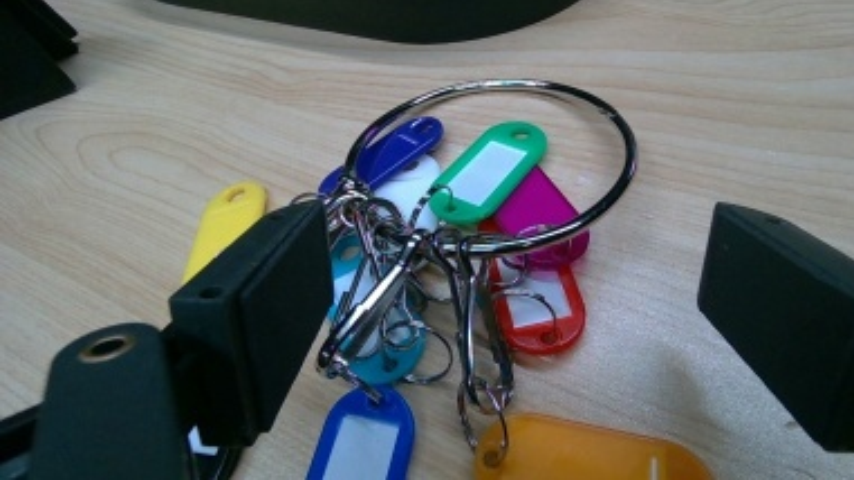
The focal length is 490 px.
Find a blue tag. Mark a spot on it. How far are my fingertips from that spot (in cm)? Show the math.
Where the fingertips would meet: at (512, 239), depth ≈ 11.2 cm
Blue tag: at (368, 436), depth ≈ 10.9 cm
Ahead = object depth - fingertip depth = 10.9 - 11.2 = -0.3 cm
Right of the fingertips ≈ -3.2 cm
Down from the fingertips ≈ 4.4 cm
Total distance = √(ahead² + right² + down²) = √((-0.3)² + (-3.2)² + 4.4²) = 5.4 cm
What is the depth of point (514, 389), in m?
0.11
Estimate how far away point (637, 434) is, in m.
0.10
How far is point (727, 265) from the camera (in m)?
0.08
